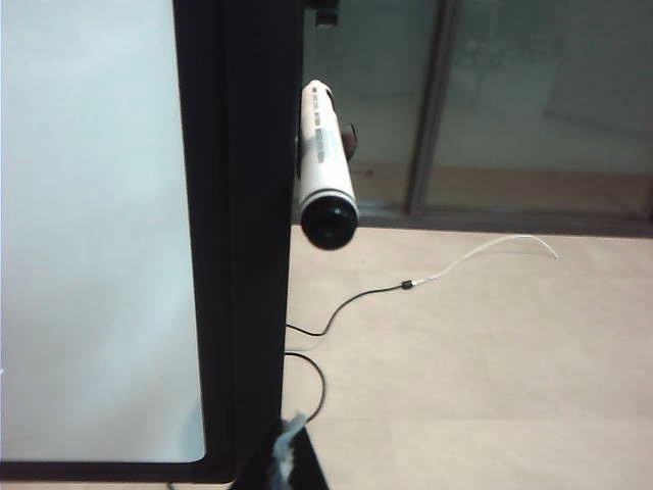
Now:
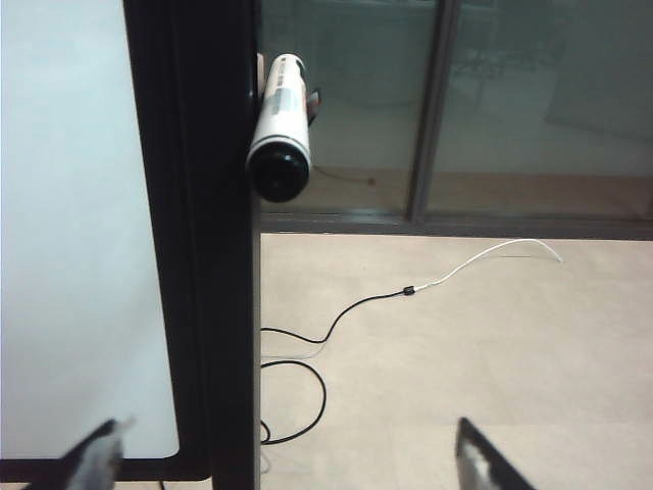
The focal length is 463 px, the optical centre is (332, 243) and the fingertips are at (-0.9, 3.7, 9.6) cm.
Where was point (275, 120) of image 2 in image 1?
[322, 170]
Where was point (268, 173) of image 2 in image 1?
[321, 224]
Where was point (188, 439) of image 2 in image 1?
[215, 444]
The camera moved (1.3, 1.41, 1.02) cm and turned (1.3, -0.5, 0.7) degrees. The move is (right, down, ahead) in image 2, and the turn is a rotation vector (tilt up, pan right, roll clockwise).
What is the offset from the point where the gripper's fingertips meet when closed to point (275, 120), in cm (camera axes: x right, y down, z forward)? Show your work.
Match in image 1: (322, 170)
Lens distortion: small
With the camera's turn undone = (322, 170) rotated by (-1.3, 0.5, -0.7) degrees = (325, 181)
Shift in y = 181 − 120 = 61 px
Pixels from centre = 181 − 243 = -62 px
Depth = (focal length × move down − pixels from centre × move ahead) / shift = (463 × 1.41 − (-62) × 1.02) / 61 = (652.83 − (-63.24)) / 61 = 716.07 / 61 = 11.7 cm
Right of the camera = (x − centre x) × depth / focal length = (275 − 332) × 11.7 / 463 = -1.4 cm
Down from the camera = (y − centre y) × depth / focal length = (120 − 243) × 11.7 / 463 = -3.1 cm
From the fingertips = (right, down, depth) − fingertips = (-1.4, -3.1, 11.7) − (-0.9, 3.7, 9.6) = (-0.5, -6.8, 2.1) cm
Between the fingers? no
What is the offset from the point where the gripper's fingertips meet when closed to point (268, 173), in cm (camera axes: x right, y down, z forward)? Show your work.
Match in image 1: (321, 224)
Lens distortion: small
With the camera's turn undone = (321, 224) rotated by (-1.3, 0.5, -0.7) degrees = (325, 235)
Shift in y = 235 − 173 = 62 px
Pixels from centre = 235 − 243 = -8 px
Depth = (focal length × move down − pixels from centre × move ahead) / shift = (463 × 1.41 − (-8) × 1.02) / 62 = (652.83 − (-8.16)) / 62 = 660.99 / 62 = 10.7 cm
Right of the camera = (x − centre x) × depth / focal length = (268 − 332) × 10.7 / 463 = -1.5 cm
Down from the camera = (y − centre y) × depth / focal length = (173 − 243) × 10.7 / 463 = -1.6 cm
From the fingertips = (right, down, depth) − fingertips = (-1.5, -1.6, 10.7) − (-0.9, 3.7, 9.6) = (-0.6, -5.3, 1.1) cm
Between the fingers? no
